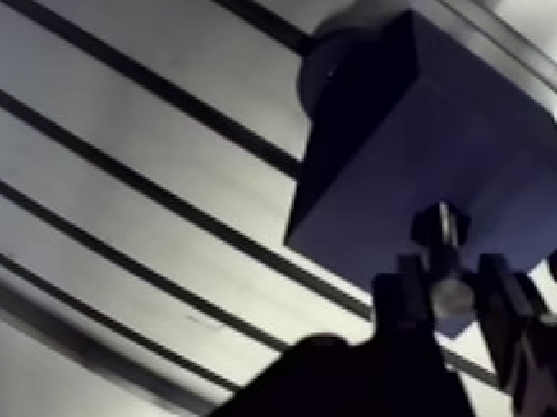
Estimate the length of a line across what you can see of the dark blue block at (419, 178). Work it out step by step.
True size ≈ 10.1 cm
Edge pixels: (317, 101), (533, 265)
Size in pixels = √((533 − 317)² + (265 − 101)²) = 271 px
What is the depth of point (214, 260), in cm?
30.6
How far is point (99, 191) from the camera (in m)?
0.29
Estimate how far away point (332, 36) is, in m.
0.23
